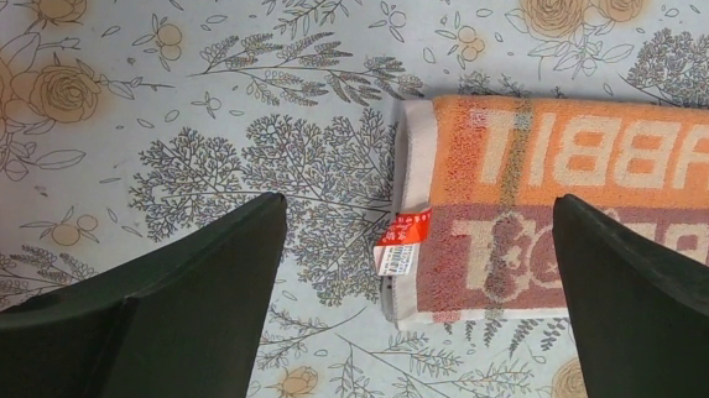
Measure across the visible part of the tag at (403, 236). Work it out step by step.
Physical size ~ 3.5 cm
Edge pixels: (385, 275), (415, 212)
Size in the image = sqrt((415 - 385)**2 + (275 - 212)**2) = 70 px
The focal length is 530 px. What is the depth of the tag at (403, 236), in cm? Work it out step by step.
Depth = focal length * physical size / size in the image = 530 * 3.5 / 70 = 26.5 cm
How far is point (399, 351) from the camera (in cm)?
30.0
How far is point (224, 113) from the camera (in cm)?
25.4
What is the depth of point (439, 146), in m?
0.271
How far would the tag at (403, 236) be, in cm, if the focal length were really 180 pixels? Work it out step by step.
Depth = focal length * physical size / size in the image = 180 * 3.5 / 70 = 9.0 cm
